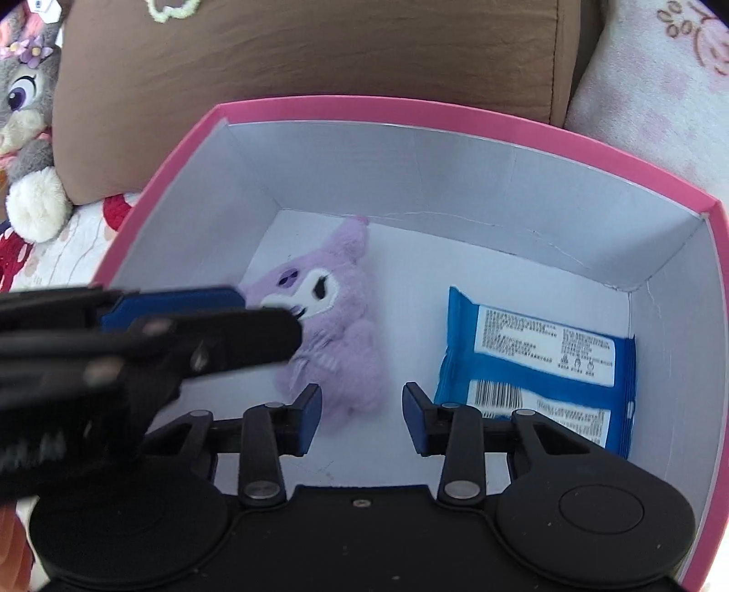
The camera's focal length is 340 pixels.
estimated 3D distance, pixel [260, 443] to pixel [641, 267]: 21.8 cm.
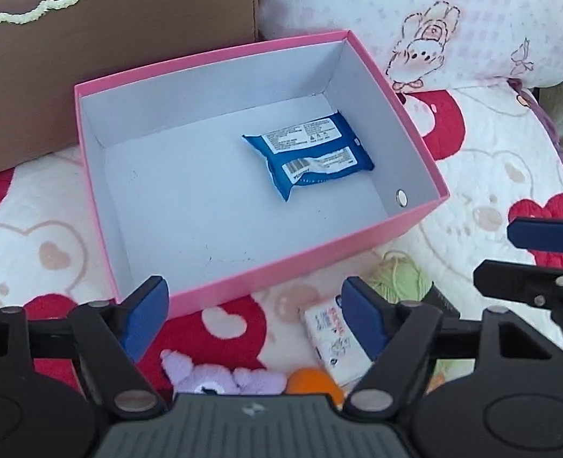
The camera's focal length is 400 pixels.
estimated 3D distance, pixel [12, 111] to pixel [154, 163]: 16.2 cm.
